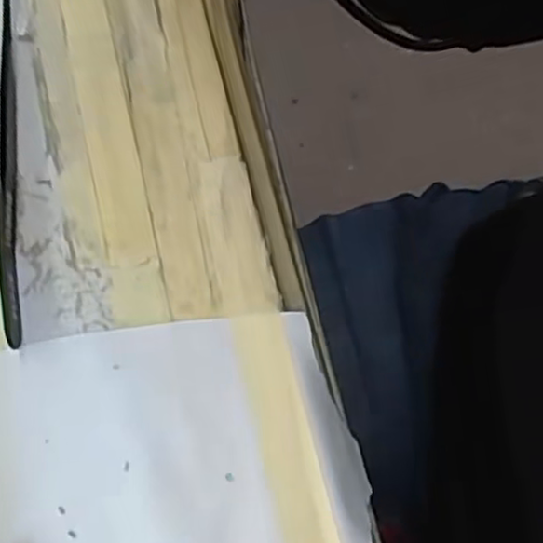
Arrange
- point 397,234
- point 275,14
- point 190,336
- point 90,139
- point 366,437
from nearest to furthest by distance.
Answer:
point 190,336 < point 90,139 < point 366,437 < point 397,234 < point 275,14

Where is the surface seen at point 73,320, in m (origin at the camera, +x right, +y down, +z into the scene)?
(-0.057, 0.014, 0.202)

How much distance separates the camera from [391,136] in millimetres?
1103

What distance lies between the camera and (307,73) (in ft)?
3.551

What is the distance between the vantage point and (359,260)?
0.407 metres

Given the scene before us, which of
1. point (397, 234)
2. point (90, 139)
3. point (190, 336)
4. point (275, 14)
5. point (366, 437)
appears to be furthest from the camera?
point (275, 14)

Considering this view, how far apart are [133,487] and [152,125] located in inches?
4.31

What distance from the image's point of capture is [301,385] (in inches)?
7.76

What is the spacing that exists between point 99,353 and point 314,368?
62mm

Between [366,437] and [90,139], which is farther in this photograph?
[366,437]

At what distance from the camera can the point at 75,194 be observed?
0.703 feet

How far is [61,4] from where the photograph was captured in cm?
23.1

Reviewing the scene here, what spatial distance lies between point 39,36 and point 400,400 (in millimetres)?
245

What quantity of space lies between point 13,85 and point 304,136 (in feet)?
2.950

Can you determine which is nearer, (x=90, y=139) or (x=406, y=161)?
(x=90, y=139)

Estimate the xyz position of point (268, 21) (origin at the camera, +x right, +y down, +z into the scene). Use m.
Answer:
(-0.004, -0.368, 1.038)

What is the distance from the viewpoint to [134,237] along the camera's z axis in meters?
0.209

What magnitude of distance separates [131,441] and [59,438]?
20 millimetres

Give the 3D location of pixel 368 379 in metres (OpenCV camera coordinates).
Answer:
(0.052, 0.058, 0.369)

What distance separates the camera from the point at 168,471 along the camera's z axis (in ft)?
0.616

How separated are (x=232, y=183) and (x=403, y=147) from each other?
0.929 meters

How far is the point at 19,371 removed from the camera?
0.196 m
